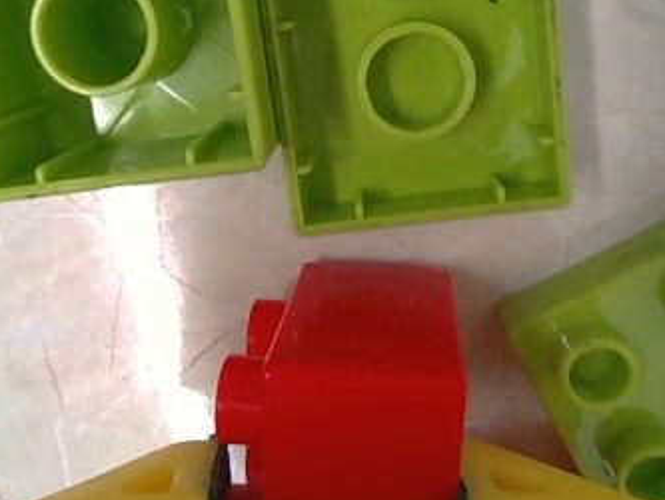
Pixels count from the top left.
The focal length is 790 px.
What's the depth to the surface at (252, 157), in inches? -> 3.1
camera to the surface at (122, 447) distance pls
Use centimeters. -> 11.7
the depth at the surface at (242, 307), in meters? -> 0.109
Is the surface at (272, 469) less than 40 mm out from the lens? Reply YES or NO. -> NO
